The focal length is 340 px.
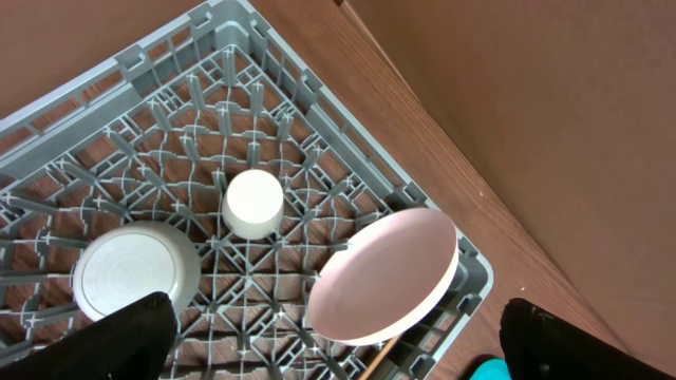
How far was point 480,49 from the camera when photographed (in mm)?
450

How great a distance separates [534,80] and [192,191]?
1.468ft

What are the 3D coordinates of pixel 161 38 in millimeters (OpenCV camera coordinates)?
(-199, -170, 380)

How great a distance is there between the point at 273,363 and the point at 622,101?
1.603ft

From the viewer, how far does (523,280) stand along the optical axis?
56.0 centimetres

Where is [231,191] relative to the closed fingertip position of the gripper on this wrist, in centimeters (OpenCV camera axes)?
(-10.8, -3.3, 25.5)

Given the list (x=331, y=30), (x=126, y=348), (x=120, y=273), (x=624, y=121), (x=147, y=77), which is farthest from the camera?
(x=331, y=30)

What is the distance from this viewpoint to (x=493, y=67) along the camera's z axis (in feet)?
1.47

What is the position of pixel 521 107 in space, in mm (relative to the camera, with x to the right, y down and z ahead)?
(241, -111, 451)

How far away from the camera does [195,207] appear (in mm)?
434

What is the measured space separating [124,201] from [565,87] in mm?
540

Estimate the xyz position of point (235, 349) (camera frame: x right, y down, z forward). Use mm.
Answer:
(-126, 193, 415)

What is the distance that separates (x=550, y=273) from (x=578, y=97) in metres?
0.32

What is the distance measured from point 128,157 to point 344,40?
0.37 m

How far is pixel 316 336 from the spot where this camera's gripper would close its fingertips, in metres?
0.38

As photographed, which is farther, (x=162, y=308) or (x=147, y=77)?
(x=147, y=77)

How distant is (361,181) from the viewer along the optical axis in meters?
0.50

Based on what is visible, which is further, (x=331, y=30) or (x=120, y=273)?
(x=331, y=30)

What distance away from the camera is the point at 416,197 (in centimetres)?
43.9

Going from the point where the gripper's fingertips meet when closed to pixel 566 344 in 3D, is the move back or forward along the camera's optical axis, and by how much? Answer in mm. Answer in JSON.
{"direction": "back", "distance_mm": 25}

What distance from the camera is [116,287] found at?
0.32 m

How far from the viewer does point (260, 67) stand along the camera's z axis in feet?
1.62

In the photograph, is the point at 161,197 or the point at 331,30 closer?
the point at 161,197

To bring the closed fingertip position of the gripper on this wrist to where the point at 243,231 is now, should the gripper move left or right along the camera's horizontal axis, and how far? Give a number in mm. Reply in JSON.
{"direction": "left", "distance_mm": 104}

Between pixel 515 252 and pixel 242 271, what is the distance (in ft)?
1.43

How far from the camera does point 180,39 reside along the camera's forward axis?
41.5 cm

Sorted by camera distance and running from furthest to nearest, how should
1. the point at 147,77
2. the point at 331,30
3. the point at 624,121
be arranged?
the point at 331,30 → the point at 147,77 → the point at 624,121
